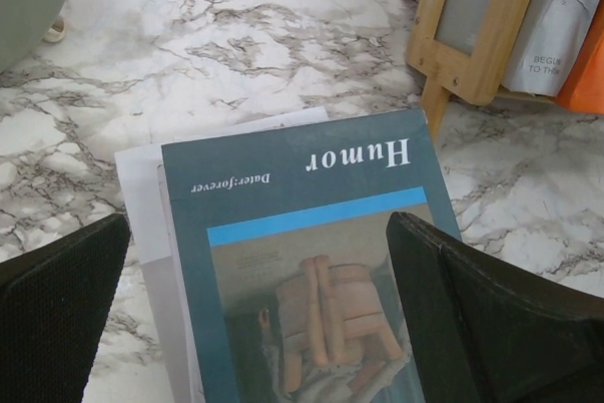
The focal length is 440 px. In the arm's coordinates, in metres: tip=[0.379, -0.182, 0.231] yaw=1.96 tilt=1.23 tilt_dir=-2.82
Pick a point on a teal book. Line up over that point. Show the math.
Teal book: pixel (287, 194)
Where the gripper would land: (229, 262)
Gap right in the picture ≈ 0.034 m
Gap up in the picture ≈ 0.040 m
Picture right, in the arm's axes = (cos(yaw), sin(yaw)) = (cos(1.96), sin(1.96)) = (-0.379, 0.925)
Picture up, in the arm's axes = (-sin(yaw), cos(yaw)) = (-0.925, -0.379)
Move = gap right × picture right + gap up × picture up = 0.034 × (-0.379, 0.925) + 0.040 × (-0.925, -0.379) = (-0.050, 0.016) m
Goal = tip + move = (0.379, -0.182) + (-0.050, 0.016) = (0.329, -0.166) m
Distance to move = √((-0.050)² + 0.016²) = 0.052 m
Lined up before moving (within 0.02 m)? 0.052 ≥ 0.02, so no
